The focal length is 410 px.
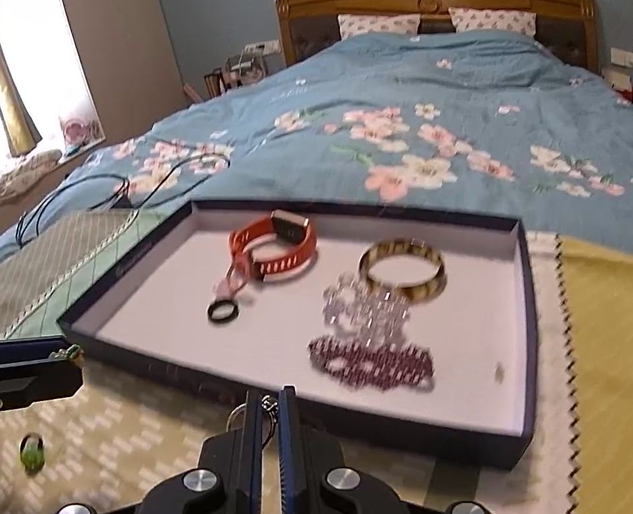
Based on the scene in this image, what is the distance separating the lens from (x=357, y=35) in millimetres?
1868

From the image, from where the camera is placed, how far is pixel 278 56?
7.777ft

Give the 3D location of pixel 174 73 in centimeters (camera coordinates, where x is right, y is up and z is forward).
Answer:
(-100.8, 140.1, 266.7)

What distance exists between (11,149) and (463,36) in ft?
8.591

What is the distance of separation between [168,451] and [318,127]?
660 mm

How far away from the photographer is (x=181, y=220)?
36.8 cm

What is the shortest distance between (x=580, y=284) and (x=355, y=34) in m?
2.024

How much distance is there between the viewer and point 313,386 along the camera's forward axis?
212mm

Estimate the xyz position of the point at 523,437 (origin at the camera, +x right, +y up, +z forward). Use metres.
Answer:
(0.087, -0.069, 0.137)

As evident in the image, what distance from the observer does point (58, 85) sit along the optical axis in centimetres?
209.8

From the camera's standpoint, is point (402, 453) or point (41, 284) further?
point (41, 284)

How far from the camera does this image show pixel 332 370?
0.715 ft

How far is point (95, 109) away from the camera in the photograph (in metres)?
2.127

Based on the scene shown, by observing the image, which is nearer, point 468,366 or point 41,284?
point 468,366

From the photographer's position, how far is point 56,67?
201.9 centimetres

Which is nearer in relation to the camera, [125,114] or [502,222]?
[502,222]

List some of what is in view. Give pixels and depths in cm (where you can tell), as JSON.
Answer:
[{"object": "gold bangle", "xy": [402, 270]}, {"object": "orange watch", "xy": [274, 250]}, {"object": "dark blue tray", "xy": [530, 322], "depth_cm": 19.8}, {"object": "small silver ring", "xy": [268, 404]}, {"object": "black ring", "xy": [223, 312]}, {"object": "purple bead bracelet", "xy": [373, 362]}]

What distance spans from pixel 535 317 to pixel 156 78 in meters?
2.954
